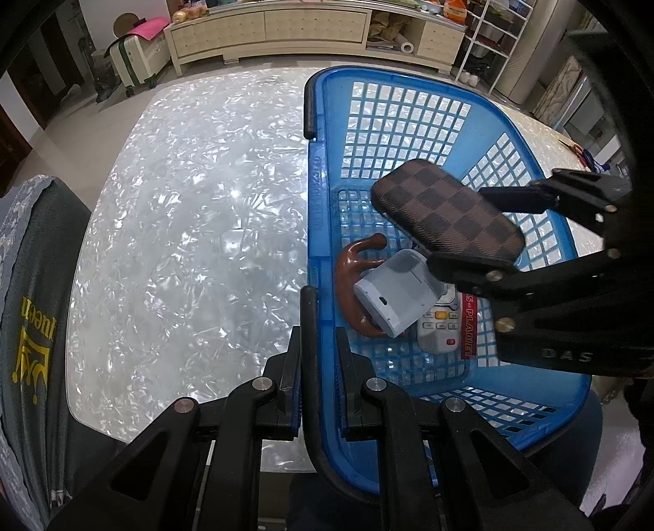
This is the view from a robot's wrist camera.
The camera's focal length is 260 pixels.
the point at column 394, row 65 depth value ... 123.8 centimeters
camera-to-point at column 329, row 49 distance ... 115.0 centimeters
camera-to-point at column 360, row 189 distance ... 28.1 centimeters
the point at column 402, row 371 compared to the point at column 205, row 245, nearer ... the point at column 402, row 371
est. distance the point at column 334, row 157 to the point at column 205, row 245 ... 16.1 centimeters
